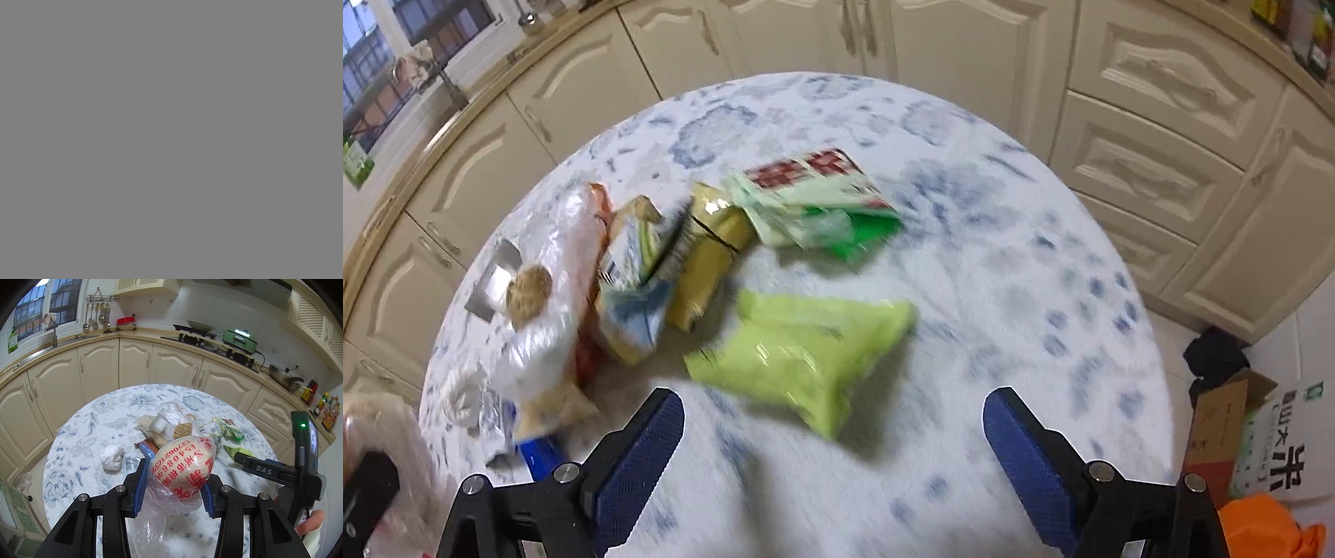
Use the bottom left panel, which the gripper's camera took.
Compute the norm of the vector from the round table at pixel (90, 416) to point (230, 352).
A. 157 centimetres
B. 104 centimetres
B.
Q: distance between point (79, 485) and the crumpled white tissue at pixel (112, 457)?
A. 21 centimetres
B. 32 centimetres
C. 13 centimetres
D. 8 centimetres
D.
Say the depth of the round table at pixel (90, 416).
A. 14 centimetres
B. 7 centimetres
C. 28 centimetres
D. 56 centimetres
C.
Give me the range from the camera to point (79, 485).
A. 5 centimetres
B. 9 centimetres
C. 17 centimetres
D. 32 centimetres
C.
